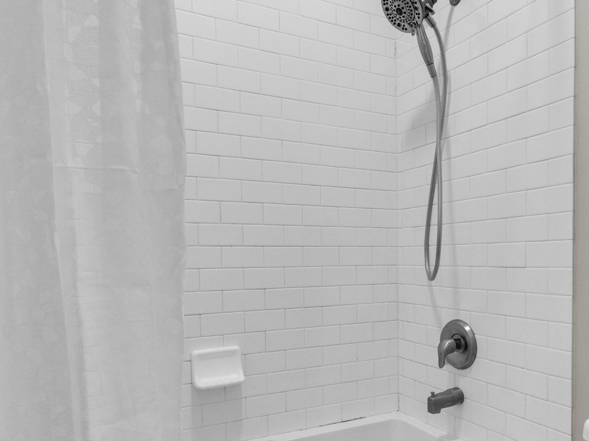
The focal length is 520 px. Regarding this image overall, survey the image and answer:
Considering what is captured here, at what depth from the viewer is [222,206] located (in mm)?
1854

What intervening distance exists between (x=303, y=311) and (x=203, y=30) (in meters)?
1.05

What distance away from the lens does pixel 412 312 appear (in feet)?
6.65

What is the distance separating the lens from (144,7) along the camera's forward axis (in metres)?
0.55

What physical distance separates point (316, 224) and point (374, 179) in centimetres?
32

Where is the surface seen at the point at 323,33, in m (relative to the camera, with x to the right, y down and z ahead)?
(0.12, -0.71, 2.06)

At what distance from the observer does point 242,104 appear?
1.91 m

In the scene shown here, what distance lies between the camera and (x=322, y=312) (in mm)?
1989

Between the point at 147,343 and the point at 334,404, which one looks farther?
the point at 334,404

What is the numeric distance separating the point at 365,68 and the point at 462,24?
434mm

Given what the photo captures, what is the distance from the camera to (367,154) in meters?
2.10

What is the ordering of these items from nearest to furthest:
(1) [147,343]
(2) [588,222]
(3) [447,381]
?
(1) [147,343] → (2) [588,222] → (3) [447,381]

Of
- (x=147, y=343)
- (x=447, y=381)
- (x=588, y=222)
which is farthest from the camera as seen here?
(x=447, y=381)

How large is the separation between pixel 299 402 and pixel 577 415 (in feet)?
3.17

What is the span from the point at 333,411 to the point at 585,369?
974 mm

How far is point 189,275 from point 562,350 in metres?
1.19

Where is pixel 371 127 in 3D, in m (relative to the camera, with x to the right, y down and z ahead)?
(0.32, -0.37, 2.12)

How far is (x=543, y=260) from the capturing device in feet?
4.79

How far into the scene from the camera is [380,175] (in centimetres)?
212

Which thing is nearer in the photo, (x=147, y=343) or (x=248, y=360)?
(x=147, y=343)

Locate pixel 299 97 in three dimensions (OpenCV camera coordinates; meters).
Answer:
(0.03, -0.46, 2.00)

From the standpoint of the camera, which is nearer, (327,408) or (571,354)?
(571,354)

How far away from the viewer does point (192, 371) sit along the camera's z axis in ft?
5.76
